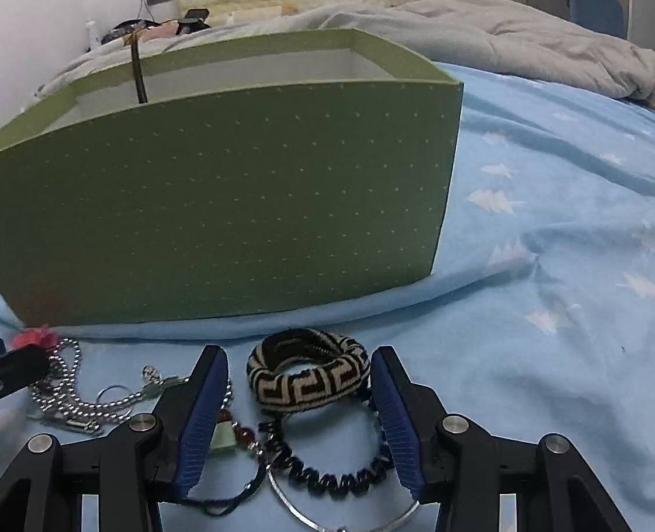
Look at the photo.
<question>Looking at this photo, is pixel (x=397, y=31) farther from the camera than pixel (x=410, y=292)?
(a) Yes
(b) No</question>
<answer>a</answer>
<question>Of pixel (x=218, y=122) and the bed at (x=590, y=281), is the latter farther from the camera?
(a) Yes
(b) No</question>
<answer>a</answer>
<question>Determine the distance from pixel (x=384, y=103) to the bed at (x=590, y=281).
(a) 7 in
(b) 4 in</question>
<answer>a</answer>
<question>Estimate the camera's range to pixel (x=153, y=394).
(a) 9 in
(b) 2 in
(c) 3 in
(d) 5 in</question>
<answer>d</answer>
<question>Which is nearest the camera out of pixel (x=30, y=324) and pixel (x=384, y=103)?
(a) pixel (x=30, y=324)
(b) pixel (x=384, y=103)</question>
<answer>b</answer>
